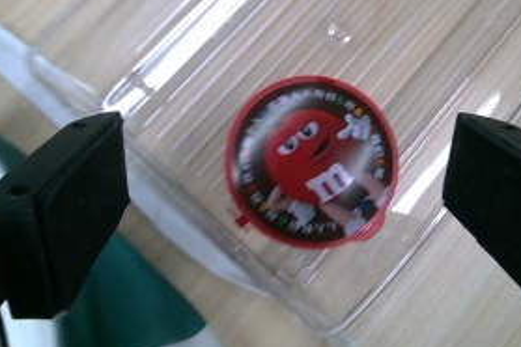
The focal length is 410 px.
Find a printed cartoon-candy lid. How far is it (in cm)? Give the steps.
Location: (310, 157)
Edges: (226, 162), (396, 162)
Span in the image = 396 - 226 = 170 px
Physical span ≈ 6.2 cm
Depth = focal length × physical span / span in the image = 410 × 6.2 / 170 = 15.0 cm
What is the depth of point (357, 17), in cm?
24.5
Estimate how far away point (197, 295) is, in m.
0.216
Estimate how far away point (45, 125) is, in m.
0.227
